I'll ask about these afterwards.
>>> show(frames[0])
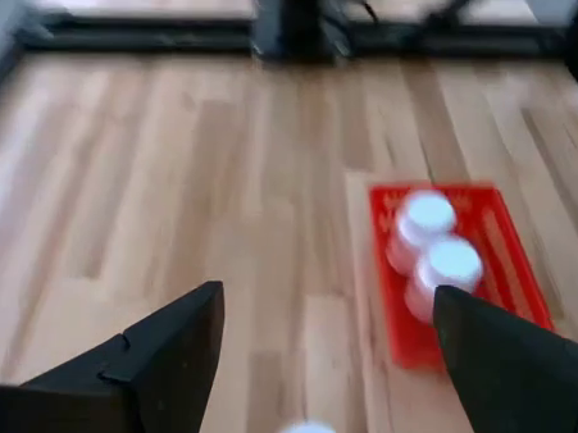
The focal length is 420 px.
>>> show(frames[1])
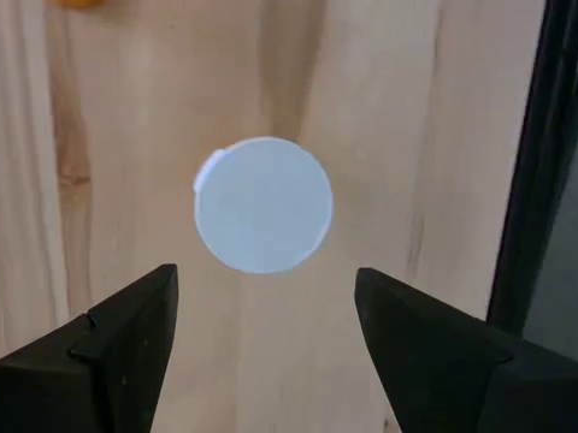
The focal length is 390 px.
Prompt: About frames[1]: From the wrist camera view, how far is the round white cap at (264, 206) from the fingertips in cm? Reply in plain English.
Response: Distance from the claw tips to the round white cap at (264, 206) is estimated at 2.8 centimetres.

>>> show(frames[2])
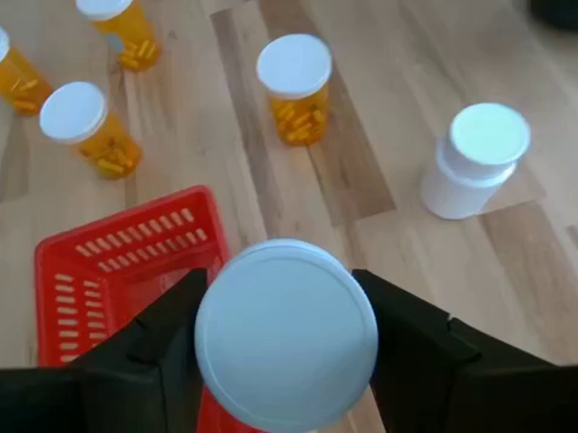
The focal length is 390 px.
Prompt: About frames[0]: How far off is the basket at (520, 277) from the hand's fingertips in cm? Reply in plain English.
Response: The separation between the fingertips and the basket at (520, 277) measures 26.0 centimetres.

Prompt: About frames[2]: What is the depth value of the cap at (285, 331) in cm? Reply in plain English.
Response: The depth of the cap at (285, 331) is 7.7 centimetres.

